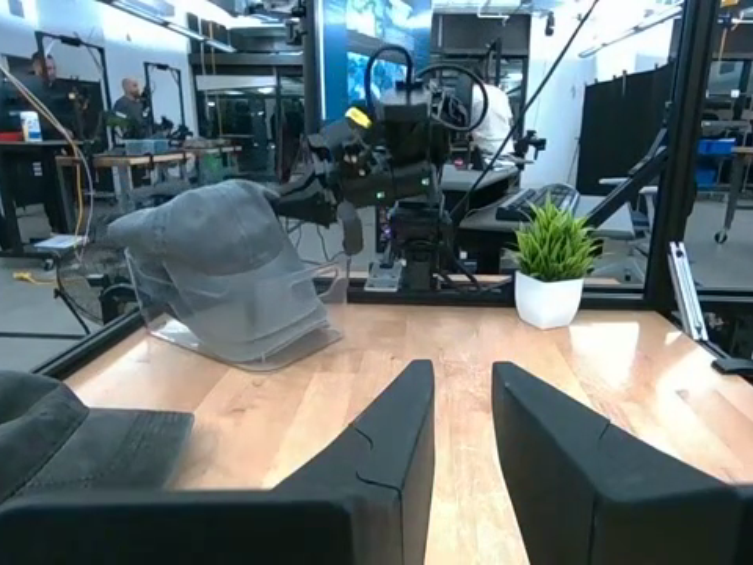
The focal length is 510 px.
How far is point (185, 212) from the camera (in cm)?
55.7
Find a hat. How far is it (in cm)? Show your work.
Position in the image: (218, 267)
Endpoints: (180, 194), (264, 358)
Size in the image = sqrt((264 - 180)^2 + (358 - 194)^2) = 184 px
True size: about 20.3 cm
Distance = focal length * true size / size in the image = 510 * 20.3 / 184 = 56.3 cm
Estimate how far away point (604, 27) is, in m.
4.184
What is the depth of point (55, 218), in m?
3.552
